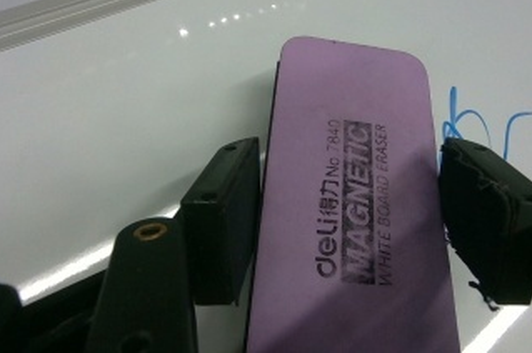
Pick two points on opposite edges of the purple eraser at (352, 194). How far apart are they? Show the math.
True size ≈ 4.3 cm
Endpoints: (264, 194), (437, 194)
Apparent size = 437 - 264 = 173 px
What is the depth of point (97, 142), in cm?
12.2
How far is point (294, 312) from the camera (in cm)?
7.5
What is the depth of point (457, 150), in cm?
8.8
